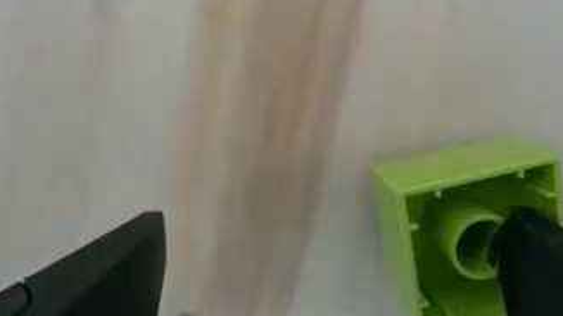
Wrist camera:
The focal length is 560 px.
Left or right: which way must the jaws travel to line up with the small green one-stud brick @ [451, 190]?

right

